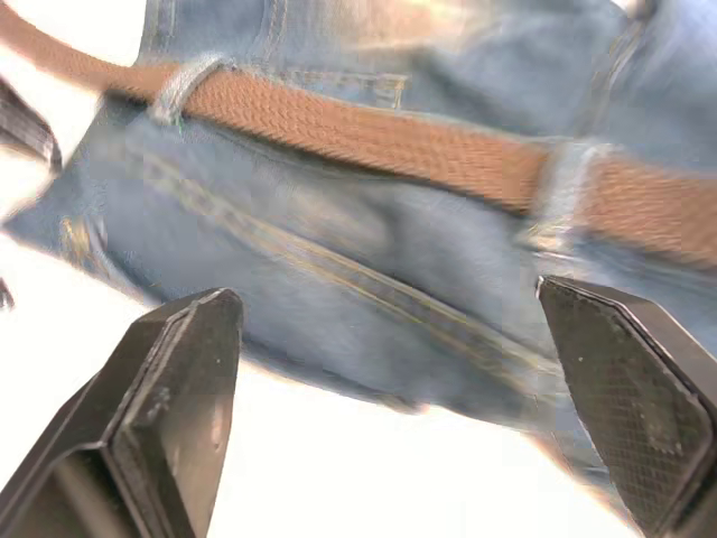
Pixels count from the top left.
I'd like the distance from the camera to the surface at column 568, row 233. -> 138mm
The surface at column 169, row 219 closer than the surface at column 463, row 460? Write 1 for yes and 0 for no. -> 0
Need the closer of the surface at column 336, row 303 and the surface at column 114, row 280 to the camera. -> the surface at column 336, row 303
